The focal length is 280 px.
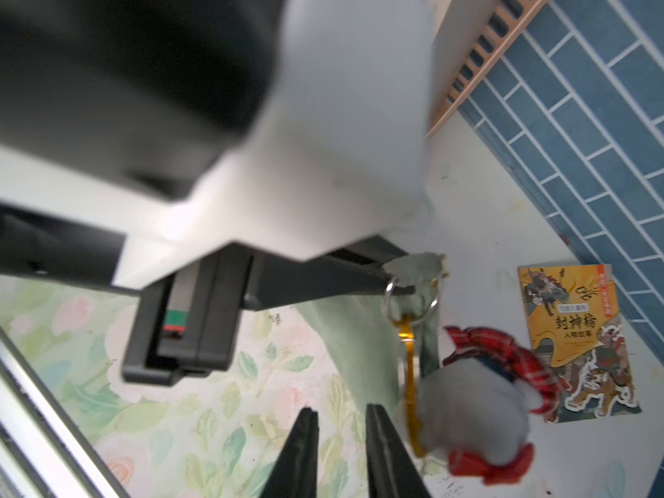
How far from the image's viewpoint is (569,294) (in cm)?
47.7

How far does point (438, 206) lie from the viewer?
478 mm

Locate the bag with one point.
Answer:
[358,345]

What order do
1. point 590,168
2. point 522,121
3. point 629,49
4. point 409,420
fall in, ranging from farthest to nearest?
point 522,121 → point 590,168 → point 629,49 → point 409,420

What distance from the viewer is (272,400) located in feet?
1.151

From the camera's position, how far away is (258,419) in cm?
34.2

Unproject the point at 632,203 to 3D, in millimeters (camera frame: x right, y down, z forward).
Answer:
(465, -66, 429)

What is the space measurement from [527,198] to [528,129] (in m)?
0.114

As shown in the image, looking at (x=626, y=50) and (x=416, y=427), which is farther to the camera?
(x=626, y=50)

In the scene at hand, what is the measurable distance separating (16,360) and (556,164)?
0.793m

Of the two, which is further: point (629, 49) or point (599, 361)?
point (599, 361)

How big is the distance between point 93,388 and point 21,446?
76mm

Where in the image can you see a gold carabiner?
(407, 366)

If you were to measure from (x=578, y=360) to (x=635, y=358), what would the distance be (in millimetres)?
148

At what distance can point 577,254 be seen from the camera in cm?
53.5

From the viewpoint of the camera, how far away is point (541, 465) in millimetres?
409

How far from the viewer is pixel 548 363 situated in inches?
17.62

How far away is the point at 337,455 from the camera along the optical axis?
0.351 m

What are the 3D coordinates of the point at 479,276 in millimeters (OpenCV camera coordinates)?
(245, 43, 463)
